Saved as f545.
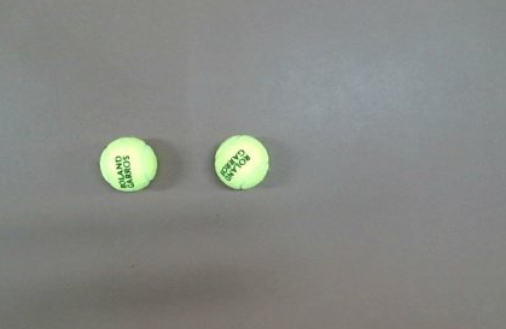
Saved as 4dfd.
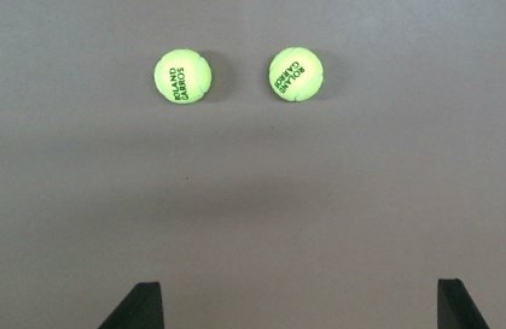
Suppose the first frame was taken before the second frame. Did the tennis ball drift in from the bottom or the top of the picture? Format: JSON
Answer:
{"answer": "the bottom"}
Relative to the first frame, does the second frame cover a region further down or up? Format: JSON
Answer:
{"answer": "down"}
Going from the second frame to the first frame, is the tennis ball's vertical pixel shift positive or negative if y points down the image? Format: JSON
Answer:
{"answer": "positive"}
